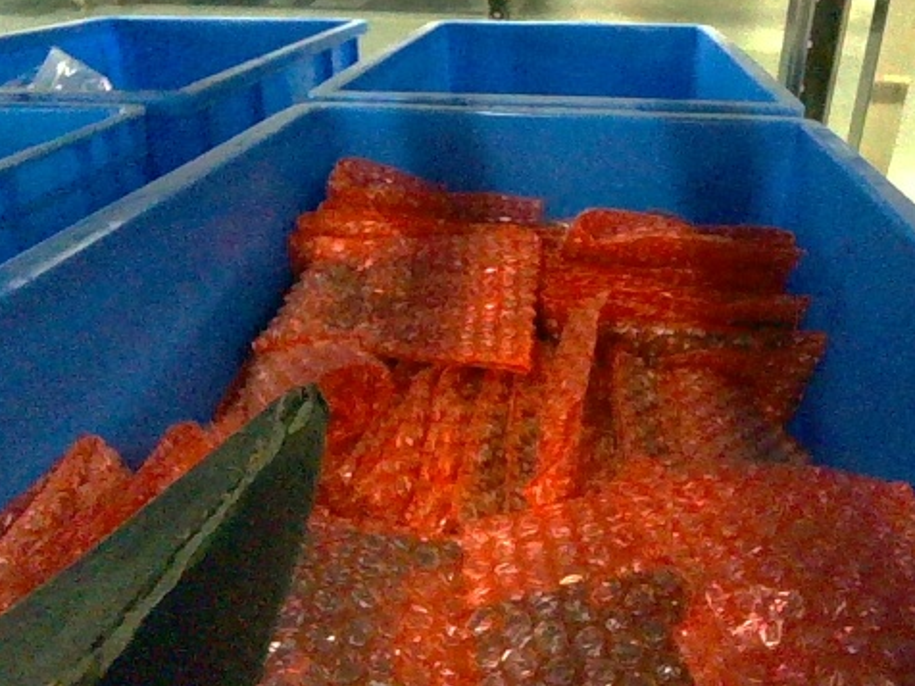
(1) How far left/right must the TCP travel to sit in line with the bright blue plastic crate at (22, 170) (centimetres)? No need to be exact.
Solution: 30cm left
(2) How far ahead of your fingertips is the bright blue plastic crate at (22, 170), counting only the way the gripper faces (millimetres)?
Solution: ~293mm
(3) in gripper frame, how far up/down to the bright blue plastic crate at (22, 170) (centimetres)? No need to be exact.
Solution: 10cm down
